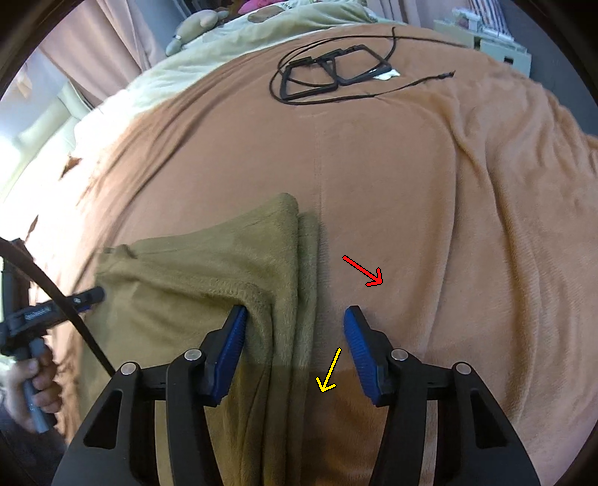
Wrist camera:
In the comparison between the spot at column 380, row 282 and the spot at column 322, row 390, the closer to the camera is the spot at column 322, row 390.
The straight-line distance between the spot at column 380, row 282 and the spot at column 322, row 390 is 8cm.
